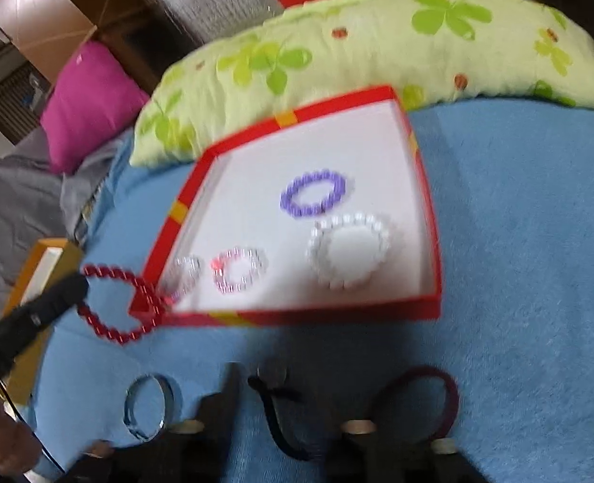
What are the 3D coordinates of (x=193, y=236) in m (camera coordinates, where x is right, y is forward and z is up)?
(-0.116, 0.319, 0.008)

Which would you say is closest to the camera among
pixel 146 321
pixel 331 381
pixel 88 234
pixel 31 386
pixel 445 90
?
pixel 331 381

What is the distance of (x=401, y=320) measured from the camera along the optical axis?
0.538ft

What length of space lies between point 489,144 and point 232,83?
1.074ft

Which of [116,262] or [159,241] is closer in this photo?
[159,241]

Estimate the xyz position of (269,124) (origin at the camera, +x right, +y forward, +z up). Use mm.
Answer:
(-33, 365, 155)

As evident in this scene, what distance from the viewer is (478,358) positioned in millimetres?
131

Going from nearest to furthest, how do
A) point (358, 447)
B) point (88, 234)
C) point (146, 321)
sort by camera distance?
point (358, 447) → point (146, 321) → point (88, 234)

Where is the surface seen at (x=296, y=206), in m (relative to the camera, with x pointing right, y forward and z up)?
(0.000, 0.257, 0.031)

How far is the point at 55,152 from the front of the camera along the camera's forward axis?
63.8cm

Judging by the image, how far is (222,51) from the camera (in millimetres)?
396

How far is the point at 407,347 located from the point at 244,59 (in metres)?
0.396

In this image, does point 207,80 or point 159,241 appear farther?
point 207,80

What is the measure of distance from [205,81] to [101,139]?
526mm

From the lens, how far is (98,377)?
0.836ft

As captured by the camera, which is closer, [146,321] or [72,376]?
[146,321]

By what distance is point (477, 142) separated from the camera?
9.14 inches

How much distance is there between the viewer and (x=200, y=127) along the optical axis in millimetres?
394

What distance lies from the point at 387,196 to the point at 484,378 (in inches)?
6.03

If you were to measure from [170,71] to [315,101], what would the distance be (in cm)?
36.0

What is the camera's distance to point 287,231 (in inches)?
9.92

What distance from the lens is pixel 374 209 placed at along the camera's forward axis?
0.225 m

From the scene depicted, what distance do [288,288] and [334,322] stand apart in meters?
0.050
